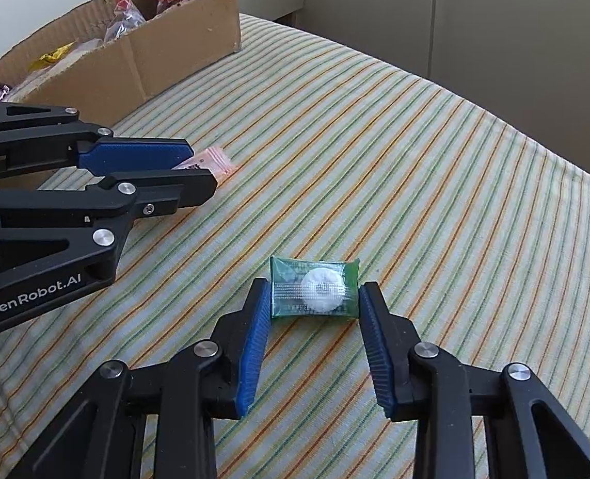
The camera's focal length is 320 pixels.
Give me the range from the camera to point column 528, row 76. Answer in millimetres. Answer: around 368 mm
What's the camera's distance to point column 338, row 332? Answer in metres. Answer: around 0.126 m
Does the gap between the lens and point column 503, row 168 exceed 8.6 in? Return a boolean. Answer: false
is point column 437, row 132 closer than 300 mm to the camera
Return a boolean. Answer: true
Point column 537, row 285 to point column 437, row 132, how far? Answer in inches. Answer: around 4.4 in
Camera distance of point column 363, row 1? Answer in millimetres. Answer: around 464 mm
